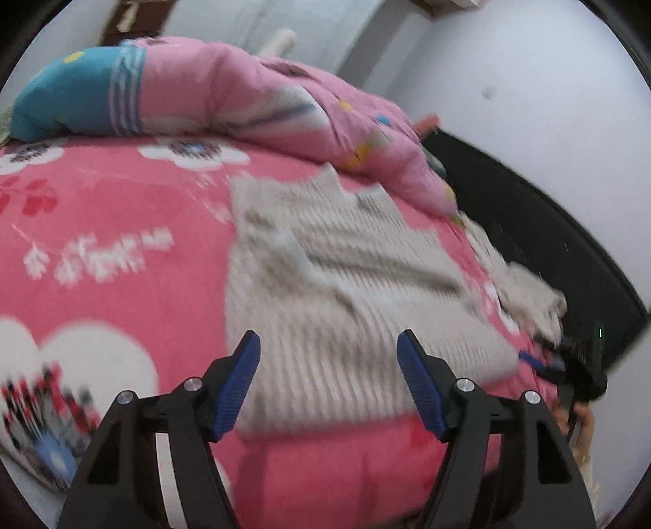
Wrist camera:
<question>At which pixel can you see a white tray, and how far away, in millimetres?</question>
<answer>not in frame</answer>
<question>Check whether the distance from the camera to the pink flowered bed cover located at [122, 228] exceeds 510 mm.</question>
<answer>no</answer>
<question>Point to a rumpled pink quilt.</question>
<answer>[252, 98]</answer>
